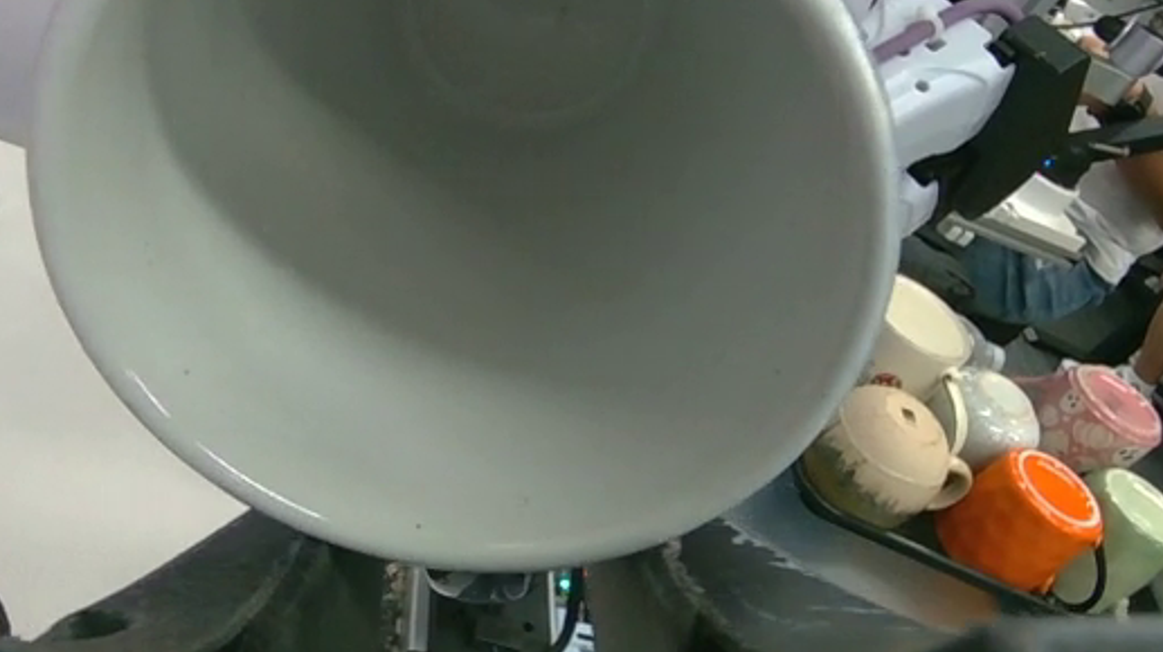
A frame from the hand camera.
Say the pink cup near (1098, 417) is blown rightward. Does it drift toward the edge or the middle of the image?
the edge
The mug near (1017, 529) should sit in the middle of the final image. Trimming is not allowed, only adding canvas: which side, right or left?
right
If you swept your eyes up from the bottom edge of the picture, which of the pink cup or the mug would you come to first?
the mug
